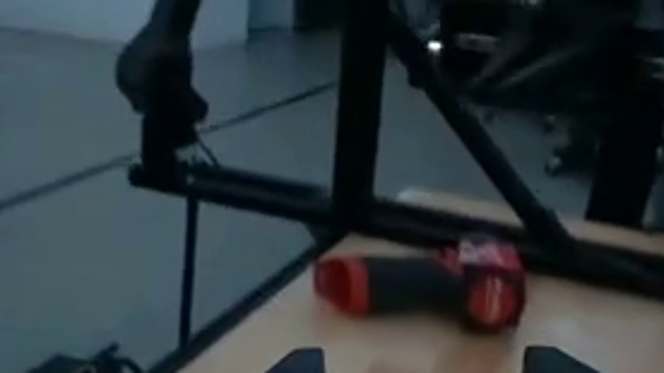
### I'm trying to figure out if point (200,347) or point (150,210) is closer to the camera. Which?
point (200,347)

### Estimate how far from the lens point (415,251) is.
79.3 cm

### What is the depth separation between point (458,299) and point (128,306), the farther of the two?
166.7 cm

